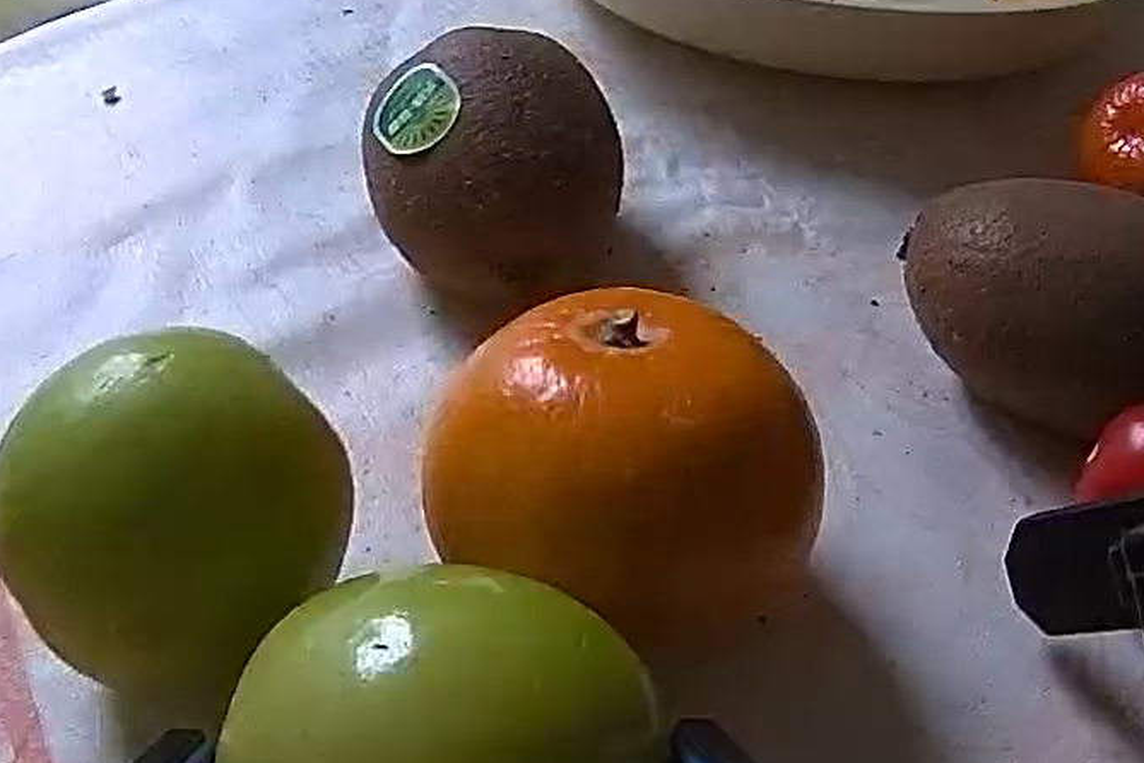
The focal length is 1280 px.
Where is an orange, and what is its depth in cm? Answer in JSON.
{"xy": [628, 455], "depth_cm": 16.4}
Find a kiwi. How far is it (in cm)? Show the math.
Position in the image: (495, 146)
Endpoints: (363, 163), (621, 163)
Size in pixels = 621 - 363 = 258 px
Physical size ≈ 4.9 cm
Depth = focal length · physical size / size in pixels = 1280 · 4.9 / 258 = 24.3 cm
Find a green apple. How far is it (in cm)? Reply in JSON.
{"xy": [438, 757], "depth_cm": 12.4}
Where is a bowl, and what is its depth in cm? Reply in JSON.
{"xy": [922, 23], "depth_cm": 25.3}
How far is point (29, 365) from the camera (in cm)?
24.9
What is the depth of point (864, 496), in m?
0.208
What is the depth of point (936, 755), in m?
0.174
